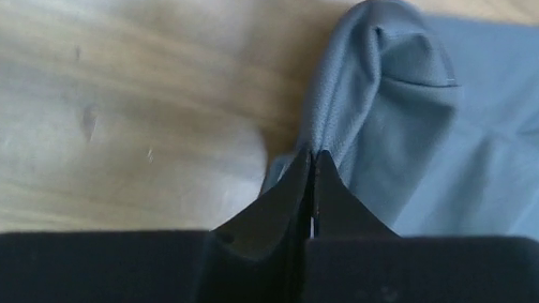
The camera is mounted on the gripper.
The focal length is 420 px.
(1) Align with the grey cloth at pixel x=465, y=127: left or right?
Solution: Right.
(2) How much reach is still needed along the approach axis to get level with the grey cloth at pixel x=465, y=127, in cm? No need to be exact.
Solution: 6 cm.
